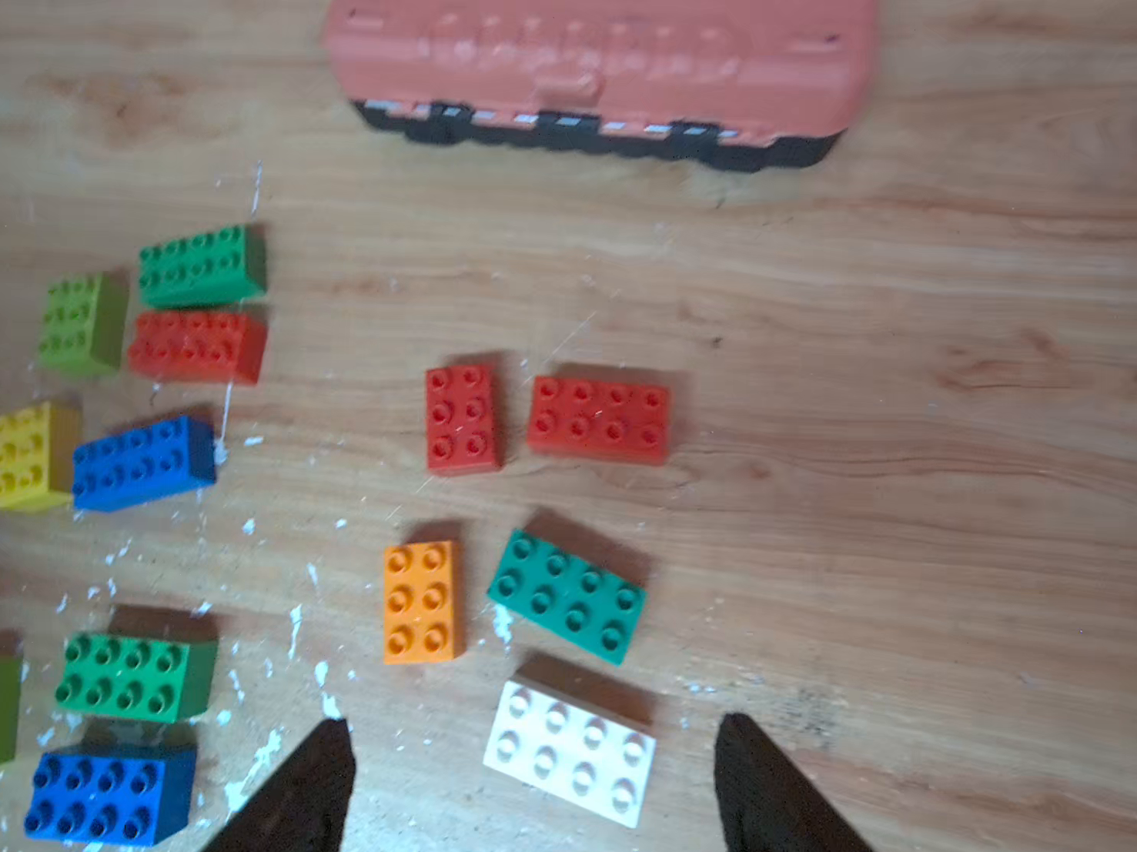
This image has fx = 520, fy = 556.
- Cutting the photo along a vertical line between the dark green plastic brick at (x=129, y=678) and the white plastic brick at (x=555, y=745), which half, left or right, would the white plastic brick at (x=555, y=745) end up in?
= right
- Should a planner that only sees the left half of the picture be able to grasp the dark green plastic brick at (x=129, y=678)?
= yes
